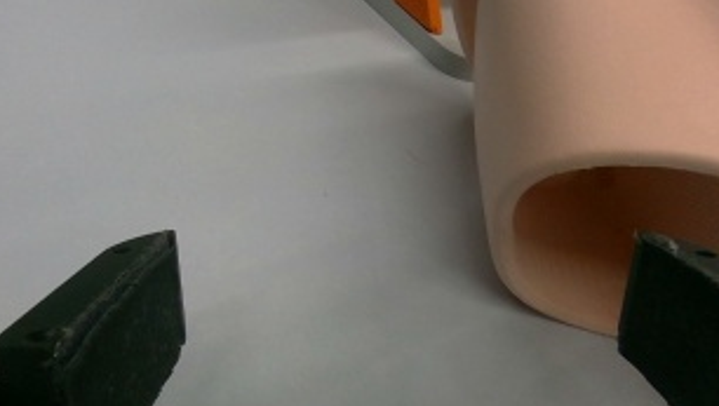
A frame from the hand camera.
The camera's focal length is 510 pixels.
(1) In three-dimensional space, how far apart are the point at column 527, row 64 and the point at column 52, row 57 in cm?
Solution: About 20 centimetres, straight-line.
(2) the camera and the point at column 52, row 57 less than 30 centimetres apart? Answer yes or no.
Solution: Yes.
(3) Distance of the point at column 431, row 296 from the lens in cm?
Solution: The depth is 16 centimetres.
